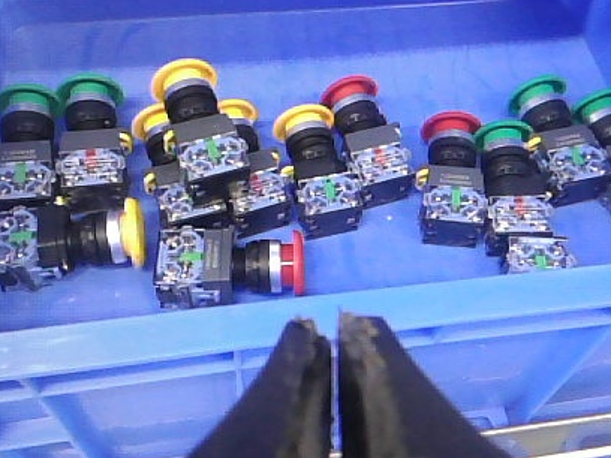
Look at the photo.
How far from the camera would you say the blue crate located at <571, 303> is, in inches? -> Roughly 9.3 in.
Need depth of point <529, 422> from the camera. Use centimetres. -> About 36.2 cm.
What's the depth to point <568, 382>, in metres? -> 0.340 m or so.
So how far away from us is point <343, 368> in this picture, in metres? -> The depth is 0.108 m.
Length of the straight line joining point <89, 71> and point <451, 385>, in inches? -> approx 12.3 in
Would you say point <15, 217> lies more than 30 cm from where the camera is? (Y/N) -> Y
